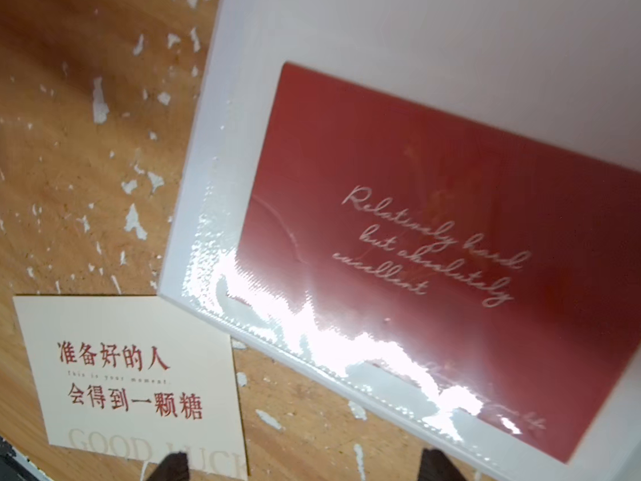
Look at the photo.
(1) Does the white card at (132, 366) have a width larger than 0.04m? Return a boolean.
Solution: true
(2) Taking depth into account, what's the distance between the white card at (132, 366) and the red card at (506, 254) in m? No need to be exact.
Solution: ~0.20m
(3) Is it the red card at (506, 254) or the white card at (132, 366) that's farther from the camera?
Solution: the white card
